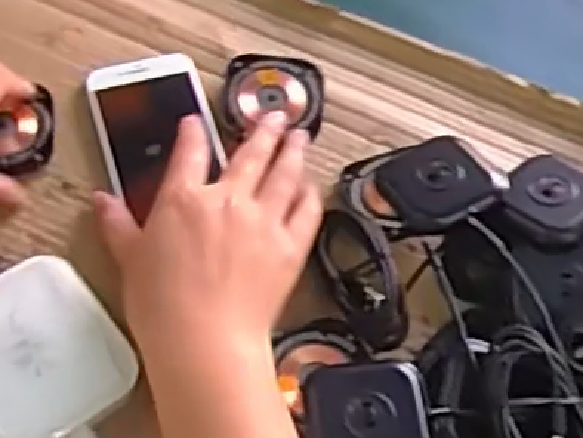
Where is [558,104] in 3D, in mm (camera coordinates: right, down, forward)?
(160, -69, 591)

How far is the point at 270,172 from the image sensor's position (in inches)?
20.31

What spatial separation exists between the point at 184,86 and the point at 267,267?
0.159 meters

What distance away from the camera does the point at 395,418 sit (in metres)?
0.474

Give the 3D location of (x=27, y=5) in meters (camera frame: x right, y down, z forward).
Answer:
(-0.169, -0.137, 0.605)

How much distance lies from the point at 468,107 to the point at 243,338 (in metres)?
0.233

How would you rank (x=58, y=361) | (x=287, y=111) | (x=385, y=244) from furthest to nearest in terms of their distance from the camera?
(x=287, y=111) > (x=385, y=244) > (x=58, y=361)

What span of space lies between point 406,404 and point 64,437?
166mm

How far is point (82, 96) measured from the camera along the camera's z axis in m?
0.570

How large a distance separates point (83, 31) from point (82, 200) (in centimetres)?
12.3

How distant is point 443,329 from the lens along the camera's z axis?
51.0 centimetres

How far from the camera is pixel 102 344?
0.474m

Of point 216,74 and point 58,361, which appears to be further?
point 216,74

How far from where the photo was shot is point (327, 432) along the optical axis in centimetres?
46.3

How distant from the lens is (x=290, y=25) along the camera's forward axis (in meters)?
0.612

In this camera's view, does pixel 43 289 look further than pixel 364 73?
No

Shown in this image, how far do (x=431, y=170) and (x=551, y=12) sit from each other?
0.718 feet

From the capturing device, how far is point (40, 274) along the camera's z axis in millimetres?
490

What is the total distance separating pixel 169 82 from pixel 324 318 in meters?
0.177

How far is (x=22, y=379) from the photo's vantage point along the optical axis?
0.461 metres

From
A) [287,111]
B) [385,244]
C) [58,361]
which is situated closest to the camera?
[58,361]

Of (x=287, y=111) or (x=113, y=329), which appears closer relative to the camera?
(x=113, y=329)

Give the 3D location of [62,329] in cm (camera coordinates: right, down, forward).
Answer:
(-11.3, 5.4, 47.3)
